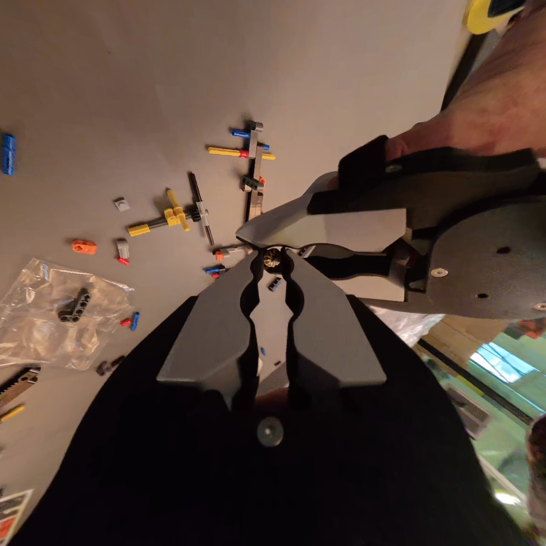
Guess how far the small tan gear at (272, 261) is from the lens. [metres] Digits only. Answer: 0.153
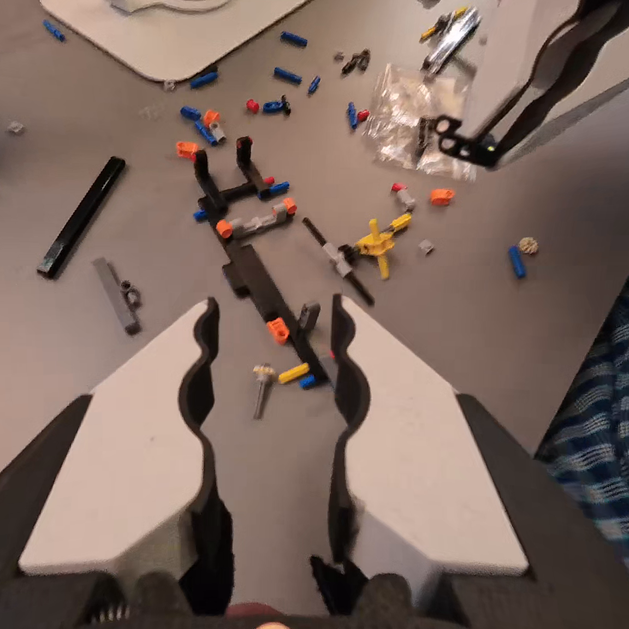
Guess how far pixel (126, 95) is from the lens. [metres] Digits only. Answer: 0.344
